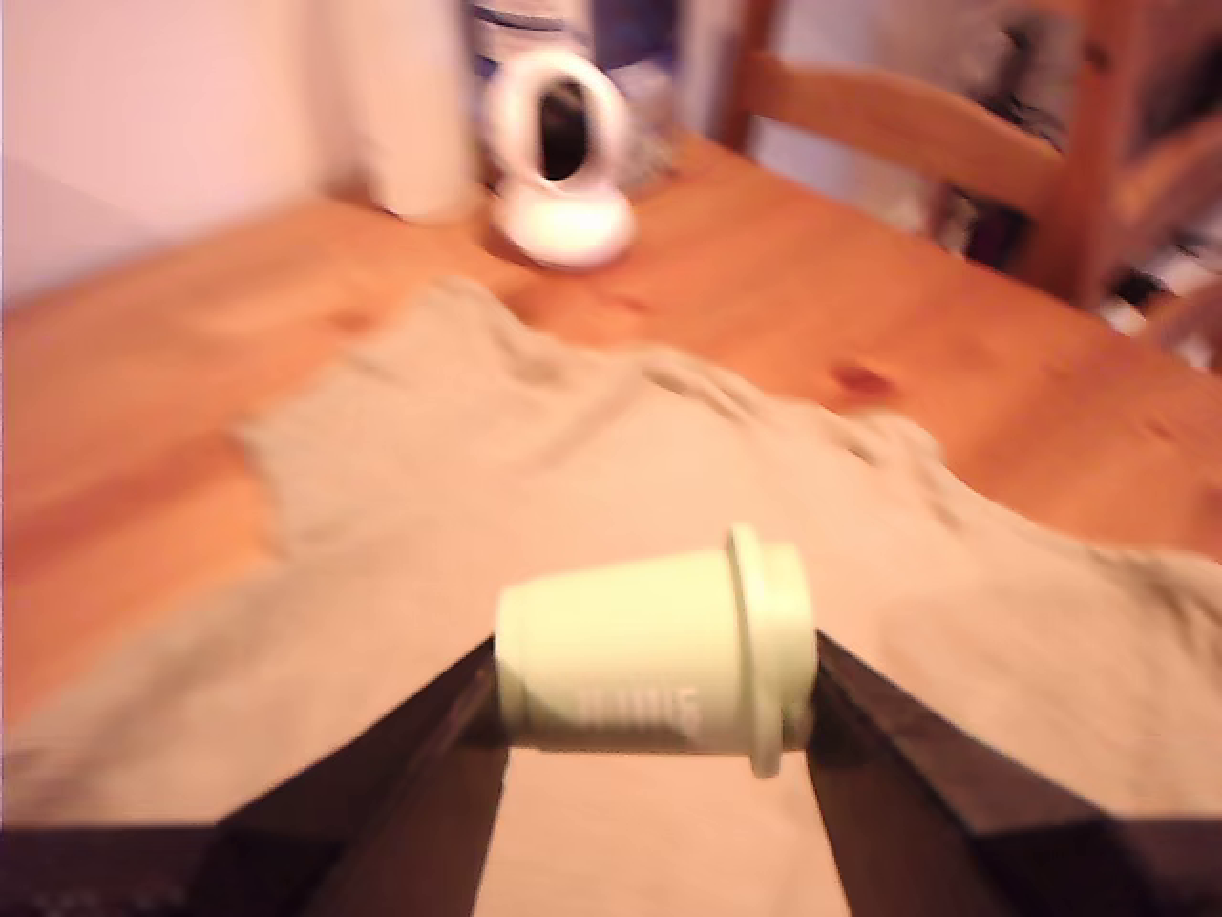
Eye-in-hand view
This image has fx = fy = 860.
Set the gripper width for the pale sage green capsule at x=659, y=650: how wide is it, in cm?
approximately 2.6 cm
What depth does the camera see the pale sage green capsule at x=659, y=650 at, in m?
approximately 0.111 m
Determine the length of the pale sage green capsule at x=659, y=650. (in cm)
approximately 4.4 cm
